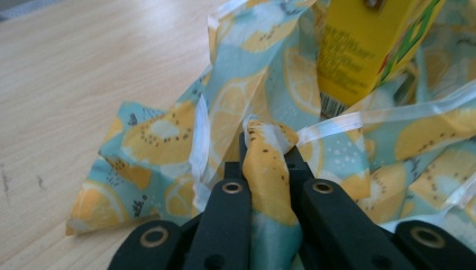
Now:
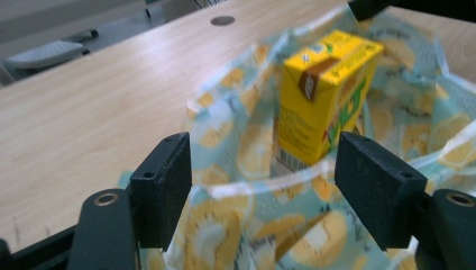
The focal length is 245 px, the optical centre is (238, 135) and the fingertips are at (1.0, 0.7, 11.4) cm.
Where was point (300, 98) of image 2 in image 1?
[358, 9]
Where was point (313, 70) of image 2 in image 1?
out of view
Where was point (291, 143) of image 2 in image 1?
[332, 80]
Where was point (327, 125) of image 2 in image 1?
[391, 46]
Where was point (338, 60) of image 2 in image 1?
out of view
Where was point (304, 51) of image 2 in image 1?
out of view
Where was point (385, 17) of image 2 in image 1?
out of view
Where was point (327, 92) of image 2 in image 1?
out of view
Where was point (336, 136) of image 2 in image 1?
[389, 73]
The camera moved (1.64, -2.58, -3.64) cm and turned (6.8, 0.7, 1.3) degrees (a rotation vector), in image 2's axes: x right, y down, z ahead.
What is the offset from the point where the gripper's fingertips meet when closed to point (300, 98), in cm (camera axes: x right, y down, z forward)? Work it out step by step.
Same point in image 1: (358, 9)
Lens distortion: small
With the camera's turn undone = (358, 9) rotated by (-6.8, -0.7, -1.3) degrees = (346, 42)
Disparity in y = 42 − 98 = -56 px
Pixels from centre = 42 − 135 = -93 px
Depth = (focal length × move down − pixels from centre × move ahead) ÷ disparity = (245 × (-2.58) − (-93) × (-3.64)) ÷ (-56) = (-632.1 − 338.52) ÷ (-56) = -970.62 ÷ (-56) = 17.3 cm
Right of the camera = (x − centre x) × depth ÷ focal length = (300 − 238) × 17.3 ÷ 245 = 4.4 cm
Down from the camera = (y − centre y) × depth ÷ focal length = (98 − 135) × 17.3 ÷ 245 = -2.6 cm
Offset = (right, down, depth) − fingertips = (4.4, -2.6, 17.3) − (1.0, 0.7, 11.4) = (3.4, -3.3, 5.9) cm
Would closing now pinch that exact spot? no
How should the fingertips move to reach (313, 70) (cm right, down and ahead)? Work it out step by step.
Same point in image 1: out of view, so can't triangulate
Depth by eye ≈ 15.4 cm
Right of the camera = (x − centre x) × depth ÷ focal length = (313 − 238) × 15.4 ÷ 245 = 4.7 cm
Down from the camera = (y − centre y) × depth ÷ focal length = (70 − 135) × 15.4 ÷ 245 = -4.1 cm
Offset = (right, down, depth) − fingertips = (4.7, -4.1, 15.4) − (1.0, 0.7, 11.4) = (3.7, -4.8, 4.0) cm
Would closing now pinch that exact spot? no
